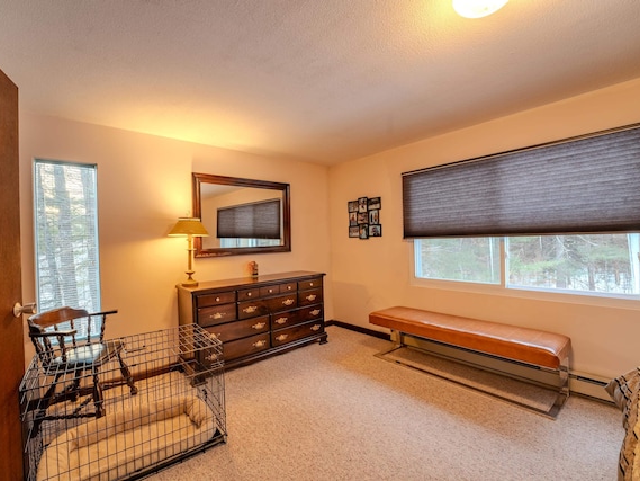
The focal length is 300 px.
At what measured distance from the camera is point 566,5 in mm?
1450

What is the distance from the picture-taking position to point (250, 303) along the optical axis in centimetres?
309

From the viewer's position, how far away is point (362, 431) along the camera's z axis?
6.62 feet

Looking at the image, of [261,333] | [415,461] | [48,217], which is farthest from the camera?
[261,333]

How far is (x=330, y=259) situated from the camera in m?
4.58

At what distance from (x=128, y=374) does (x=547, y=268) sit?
353 centimetres

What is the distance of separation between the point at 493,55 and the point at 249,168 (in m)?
2.66

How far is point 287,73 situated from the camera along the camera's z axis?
193cm

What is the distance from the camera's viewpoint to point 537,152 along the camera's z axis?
2.62 metres

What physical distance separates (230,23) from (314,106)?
3.44 ft

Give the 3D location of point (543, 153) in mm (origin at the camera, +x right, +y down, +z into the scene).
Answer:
(1873, -728, 2587)

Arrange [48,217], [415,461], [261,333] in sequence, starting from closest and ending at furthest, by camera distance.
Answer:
[415,461]
[48,217]
[261,333]

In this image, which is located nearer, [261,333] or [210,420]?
[210,420]

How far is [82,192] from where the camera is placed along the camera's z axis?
8.62 feet

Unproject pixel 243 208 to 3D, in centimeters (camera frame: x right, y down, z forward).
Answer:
(-94, -38, 362)

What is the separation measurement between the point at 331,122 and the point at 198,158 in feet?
5.00

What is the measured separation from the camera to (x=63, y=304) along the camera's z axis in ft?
8.27

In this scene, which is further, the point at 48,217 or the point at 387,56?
the point at 48,217

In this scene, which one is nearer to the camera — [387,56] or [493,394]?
[387,56]

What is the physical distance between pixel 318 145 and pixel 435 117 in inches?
50.7

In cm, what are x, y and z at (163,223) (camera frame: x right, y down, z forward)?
(-161, -17, 301)

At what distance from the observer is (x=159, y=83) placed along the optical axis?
1991mm

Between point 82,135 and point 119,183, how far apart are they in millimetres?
470
